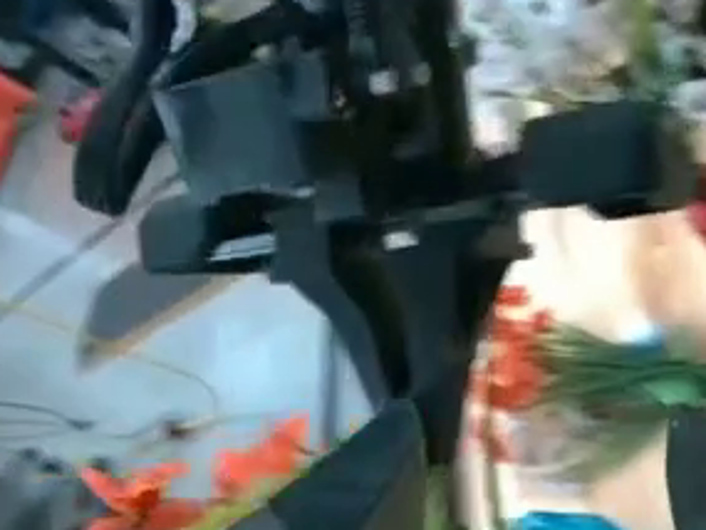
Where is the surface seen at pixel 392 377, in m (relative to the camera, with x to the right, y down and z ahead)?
(0.014, 0.037, 0.262)

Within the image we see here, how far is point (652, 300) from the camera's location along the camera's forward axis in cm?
67.3

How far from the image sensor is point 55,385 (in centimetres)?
372.1

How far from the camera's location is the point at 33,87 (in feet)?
18.14

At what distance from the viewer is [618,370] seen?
24.39 inches

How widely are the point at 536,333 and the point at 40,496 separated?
304.5 cm

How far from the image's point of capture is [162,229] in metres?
0.29

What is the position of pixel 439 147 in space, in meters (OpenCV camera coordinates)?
(0.028, -0.036, 0.250)

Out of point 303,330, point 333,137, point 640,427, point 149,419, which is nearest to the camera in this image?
point 333,137

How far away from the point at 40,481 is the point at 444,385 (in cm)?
338.6

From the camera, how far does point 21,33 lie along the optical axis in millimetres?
4331

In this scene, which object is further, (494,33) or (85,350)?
(85,350)

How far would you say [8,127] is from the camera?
5513 mm

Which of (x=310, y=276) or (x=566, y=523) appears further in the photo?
(x=566, y=523)

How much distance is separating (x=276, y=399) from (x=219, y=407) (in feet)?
0.96

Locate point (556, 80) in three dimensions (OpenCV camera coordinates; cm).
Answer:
(11.6, -10.4, 44.6)

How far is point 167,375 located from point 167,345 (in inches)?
6.07

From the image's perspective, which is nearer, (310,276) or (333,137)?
(333,137)

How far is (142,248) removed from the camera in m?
0.30

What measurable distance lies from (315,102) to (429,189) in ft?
0.15

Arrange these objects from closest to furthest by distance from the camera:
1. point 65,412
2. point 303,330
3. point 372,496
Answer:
point 372,496, point 303,330, point 65,412

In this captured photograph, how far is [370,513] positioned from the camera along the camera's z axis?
0.07m

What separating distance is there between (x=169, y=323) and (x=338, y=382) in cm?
112.9
